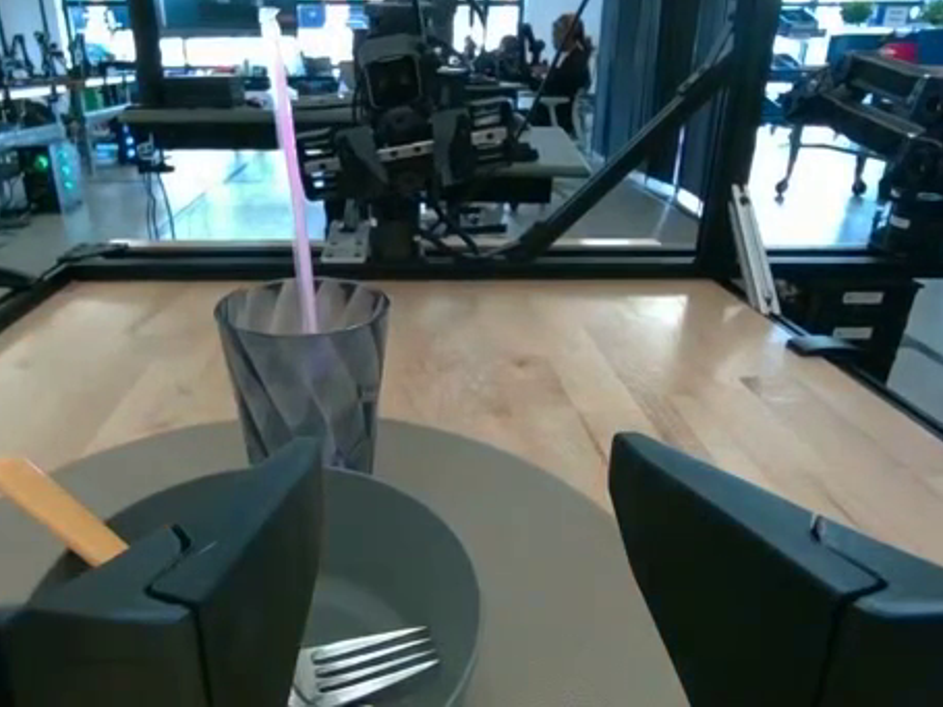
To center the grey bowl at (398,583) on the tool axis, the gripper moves 1.2 centimetres to the left and 14.5 centimetres down.
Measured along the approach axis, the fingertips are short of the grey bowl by 14.4 centimetres.
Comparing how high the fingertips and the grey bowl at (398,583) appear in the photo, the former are higher.
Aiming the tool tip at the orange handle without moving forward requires 16.1 centimetres to the left and 8.4 centimetres down.
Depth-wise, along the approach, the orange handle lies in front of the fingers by 12.9 centimetres.
